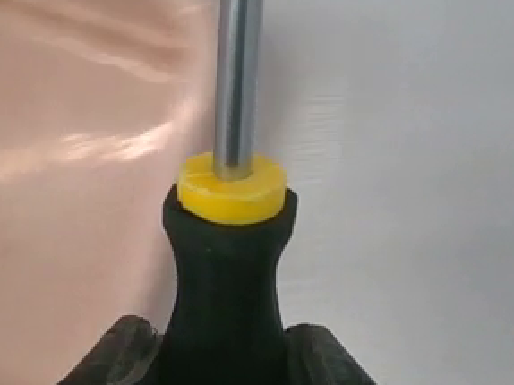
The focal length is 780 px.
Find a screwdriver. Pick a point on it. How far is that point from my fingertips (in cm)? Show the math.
Where the fingertips would meet: at (224, 327), depth ≈ 14.9 cm
Screwdriver: at (230, 203), depth ≈ 11.3 cm
Ahead = object depth - fingertip depth = 11.3 - 14.9 = -3.6 cm
Right of the fingertips ≈ 0.1 cm
Down from the fingertips ≈ -2.2 cm
Total distance = sqrt(ahead^2 + right^2 + down^2) = sqrt((-3.6)^2 + 0.1^2 + (-2.2)^2) = 4.2 cm
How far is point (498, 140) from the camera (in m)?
0.371
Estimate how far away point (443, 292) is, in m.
0.383
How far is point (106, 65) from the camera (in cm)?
37.5
